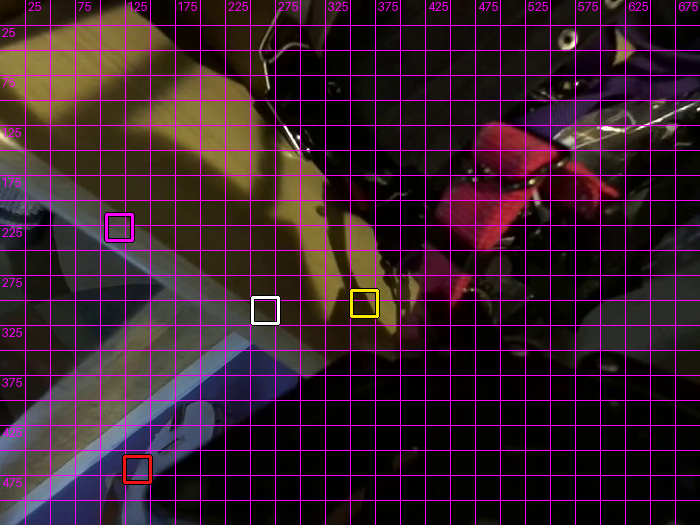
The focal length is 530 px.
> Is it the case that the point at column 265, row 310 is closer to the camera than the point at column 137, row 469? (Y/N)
Y.
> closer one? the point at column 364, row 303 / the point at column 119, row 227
The point at column 119, row 227.
